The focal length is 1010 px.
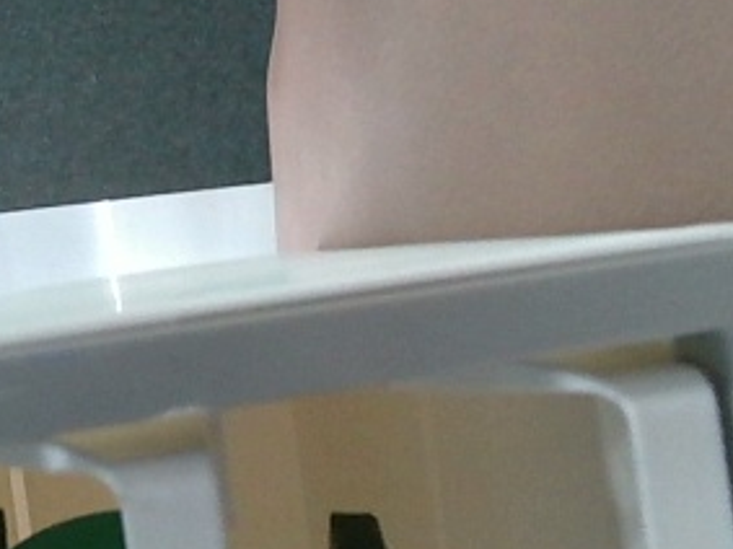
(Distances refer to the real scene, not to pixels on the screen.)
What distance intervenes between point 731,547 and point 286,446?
0.400 ft

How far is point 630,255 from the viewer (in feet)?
0.418

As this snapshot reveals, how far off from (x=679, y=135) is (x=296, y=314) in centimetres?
8.9

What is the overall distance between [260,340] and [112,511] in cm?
10.6

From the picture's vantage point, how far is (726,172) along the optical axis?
0.540 ft

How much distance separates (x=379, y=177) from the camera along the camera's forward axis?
35.6 cm

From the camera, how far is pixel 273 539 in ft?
0.769

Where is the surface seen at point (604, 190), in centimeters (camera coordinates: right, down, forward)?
(4.5, -1.7, 20.2)

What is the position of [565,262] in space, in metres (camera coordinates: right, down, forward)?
(0.024, -0.002, 0.126)

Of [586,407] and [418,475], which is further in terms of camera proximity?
[418,475]

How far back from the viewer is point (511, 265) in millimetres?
124

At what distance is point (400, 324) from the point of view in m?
0.120

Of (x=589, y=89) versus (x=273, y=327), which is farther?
(x=589, y=89)

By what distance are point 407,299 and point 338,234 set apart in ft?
1.000

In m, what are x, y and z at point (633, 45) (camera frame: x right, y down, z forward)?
(0.047, -0.041, 0.186)

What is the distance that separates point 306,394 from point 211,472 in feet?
0.051

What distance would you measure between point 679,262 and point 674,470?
28 mm

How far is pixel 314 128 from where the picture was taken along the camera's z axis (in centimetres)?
44.2

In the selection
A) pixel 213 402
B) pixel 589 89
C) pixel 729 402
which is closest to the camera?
pixel 213 402

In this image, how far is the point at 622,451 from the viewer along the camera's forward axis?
0.454 ft

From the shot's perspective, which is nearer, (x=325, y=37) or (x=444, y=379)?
(x=444, y=379)

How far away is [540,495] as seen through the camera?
167mm

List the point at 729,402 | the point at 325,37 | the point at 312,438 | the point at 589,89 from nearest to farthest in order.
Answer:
the point at 729,402 < the point at 589,89 < the point at 312,438 < the point at 325,37
